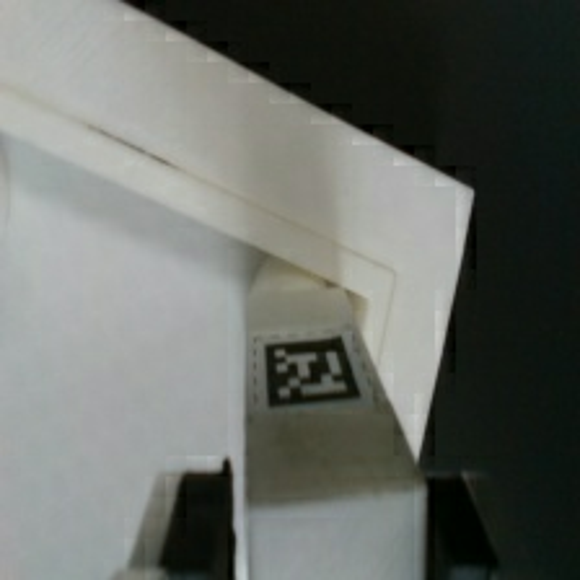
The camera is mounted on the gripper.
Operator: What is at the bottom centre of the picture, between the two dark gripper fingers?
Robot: a pale block-like part
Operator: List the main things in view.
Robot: pale part with a square marker, white panel with raised border, dark gripper fingers
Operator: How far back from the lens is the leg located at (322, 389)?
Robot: 7.9 centimetres
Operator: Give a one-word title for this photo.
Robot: Assembly
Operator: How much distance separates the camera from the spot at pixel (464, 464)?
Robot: 17.8 centimetres
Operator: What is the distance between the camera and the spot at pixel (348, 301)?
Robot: 12.2 centimetres
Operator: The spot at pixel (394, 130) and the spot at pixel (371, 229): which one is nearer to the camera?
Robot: the spot at pixel (371, 229)
